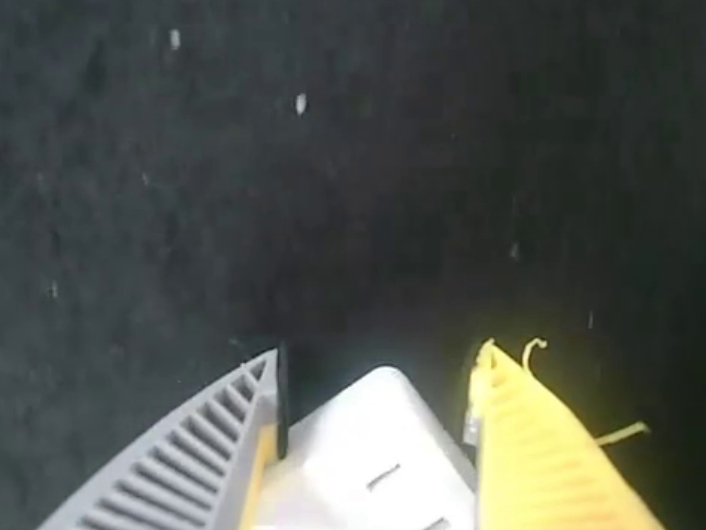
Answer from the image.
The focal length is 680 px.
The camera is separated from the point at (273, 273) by 0.122 meters.
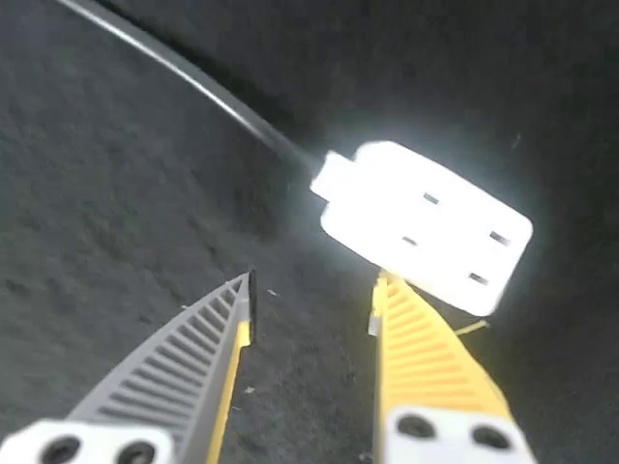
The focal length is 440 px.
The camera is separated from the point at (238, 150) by 0.132 meters.
